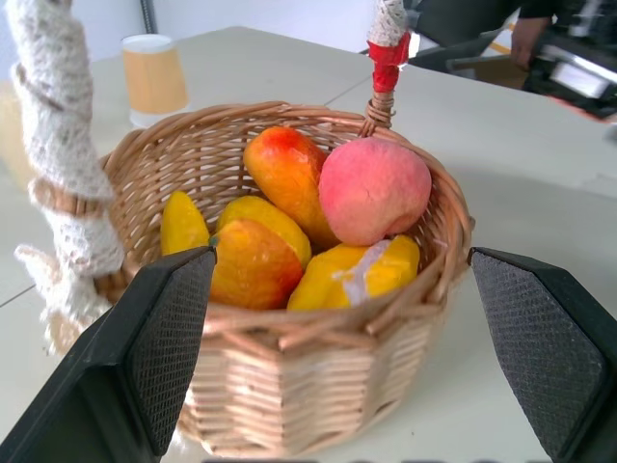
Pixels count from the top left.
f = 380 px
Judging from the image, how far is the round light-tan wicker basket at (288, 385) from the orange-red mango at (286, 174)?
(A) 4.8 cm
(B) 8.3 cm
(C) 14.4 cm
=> (C)
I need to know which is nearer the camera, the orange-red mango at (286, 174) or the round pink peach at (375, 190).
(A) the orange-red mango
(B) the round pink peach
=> (B)
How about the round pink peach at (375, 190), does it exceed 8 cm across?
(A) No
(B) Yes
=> (A)
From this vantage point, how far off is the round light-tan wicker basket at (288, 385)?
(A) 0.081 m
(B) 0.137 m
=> (B)
